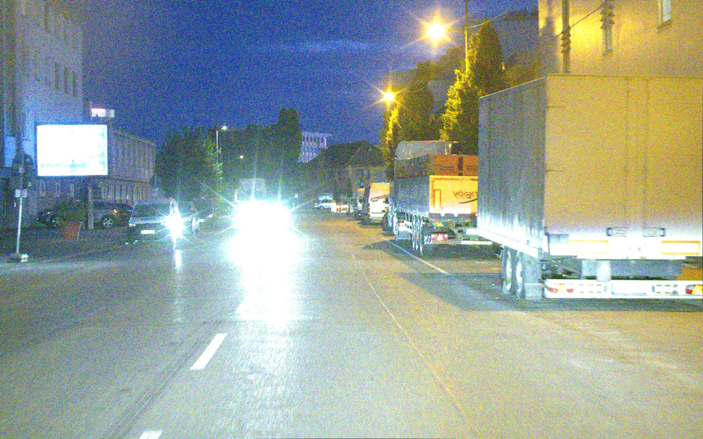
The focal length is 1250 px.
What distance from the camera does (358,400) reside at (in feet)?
30.9

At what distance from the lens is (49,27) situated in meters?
67.6

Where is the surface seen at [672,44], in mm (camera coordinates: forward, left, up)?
(34558, -8914, 4685)

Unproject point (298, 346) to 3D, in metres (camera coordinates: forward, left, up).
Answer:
(12.92, 0.52, -1.35)

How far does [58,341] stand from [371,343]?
3.49 meters

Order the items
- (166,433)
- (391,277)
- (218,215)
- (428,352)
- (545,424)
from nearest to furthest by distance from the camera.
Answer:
(166,433) < (545,424) < (428,352) < (391,277) < (218,215)

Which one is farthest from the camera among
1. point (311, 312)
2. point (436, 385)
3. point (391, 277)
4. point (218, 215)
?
point (218, 215)

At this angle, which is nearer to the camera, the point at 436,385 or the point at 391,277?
the point at 436,385

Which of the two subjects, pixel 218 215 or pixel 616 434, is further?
pixel 218 215

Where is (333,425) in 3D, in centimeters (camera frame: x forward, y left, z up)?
(840, 10, -140)

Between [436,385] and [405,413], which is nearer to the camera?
[405,413]

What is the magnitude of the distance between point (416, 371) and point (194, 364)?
206 cm

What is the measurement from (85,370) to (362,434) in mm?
4088

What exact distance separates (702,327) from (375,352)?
4.84 meters

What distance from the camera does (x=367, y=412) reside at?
29.1 feet

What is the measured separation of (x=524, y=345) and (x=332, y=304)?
5707 mm

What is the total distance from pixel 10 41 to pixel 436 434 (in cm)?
5549

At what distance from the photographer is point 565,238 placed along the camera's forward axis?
1725 centimetres

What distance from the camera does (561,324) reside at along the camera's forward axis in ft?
50.7

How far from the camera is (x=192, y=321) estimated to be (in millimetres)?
15875

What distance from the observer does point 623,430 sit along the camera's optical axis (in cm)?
828

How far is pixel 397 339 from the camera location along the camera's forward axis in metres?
13.6

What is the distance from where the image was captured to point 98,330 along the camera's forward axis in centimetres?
1512
